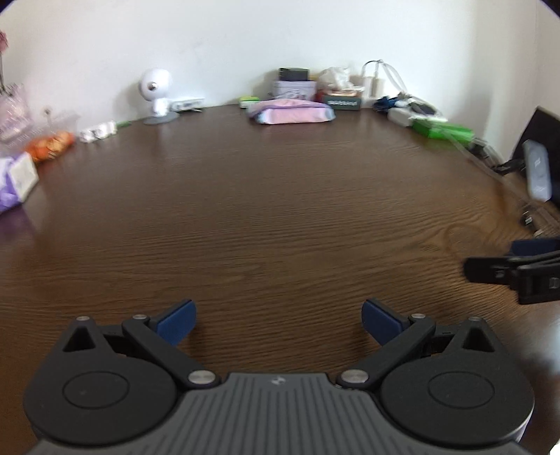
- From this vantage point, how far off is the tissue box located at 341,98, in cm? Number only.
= 55.0
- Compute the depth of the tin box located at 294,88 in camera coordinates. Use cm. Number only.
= 55.1
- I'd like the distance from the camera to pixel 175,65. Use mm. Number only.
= 527
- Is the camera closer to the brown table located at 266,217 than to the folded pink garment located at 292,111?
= Yes.
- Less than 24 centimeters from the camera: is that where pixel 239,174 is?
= No.
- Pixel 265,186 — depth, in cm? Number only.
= 28.1
